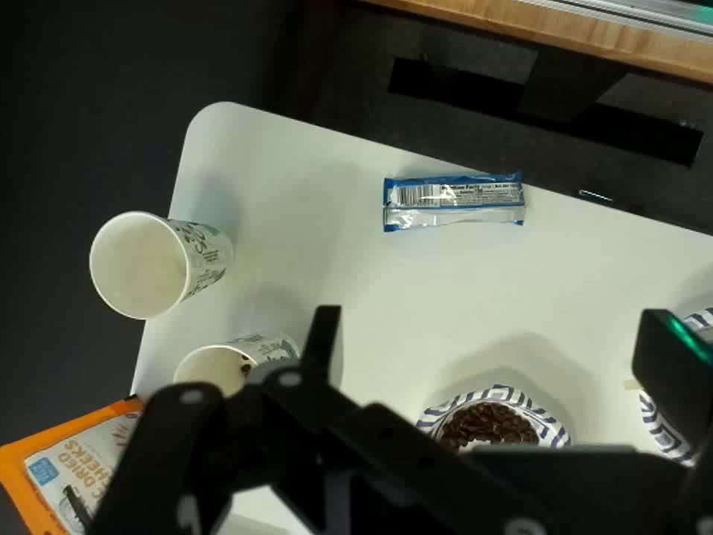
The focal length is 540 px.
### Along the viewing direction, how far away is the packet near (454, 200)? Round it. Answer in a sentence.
The packet near (454, 200) sits 48 centimeters from the camera.

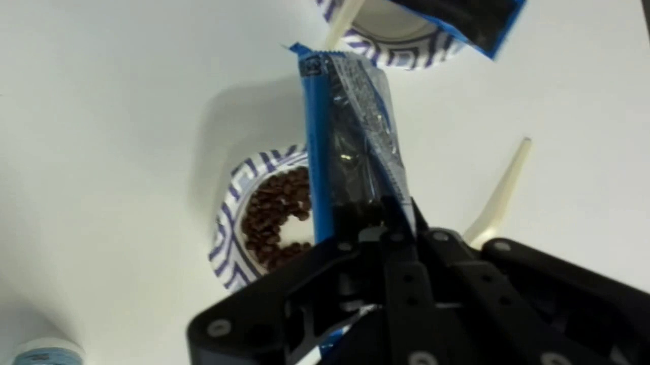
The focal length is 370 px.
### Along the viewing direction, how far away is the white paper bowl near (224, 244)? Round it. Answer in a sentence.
The white paper bowl near (224, 244) sits 29 centimeters from the camera.

